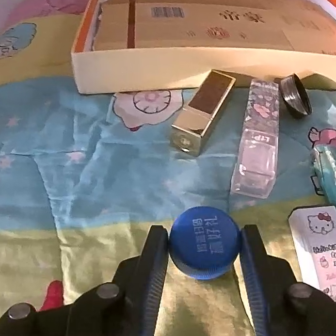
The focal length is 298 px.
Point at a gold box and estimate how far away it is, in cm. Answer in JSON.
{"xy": [204, 112], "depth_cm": 16.7}
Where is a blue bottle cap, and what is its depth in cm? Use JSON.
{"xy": [204, 245], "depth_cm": 11.2}
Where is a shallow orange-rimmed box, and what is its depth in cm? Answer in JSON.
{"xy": [238, 70], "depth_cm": 19.8}
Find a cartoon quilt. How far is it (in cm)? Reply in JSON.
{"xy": [39, 158], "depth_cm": 15.1}
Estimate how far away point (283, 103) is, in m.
0.201
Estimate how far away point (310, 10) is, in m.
0.341
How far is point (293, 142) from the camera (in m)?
0.182
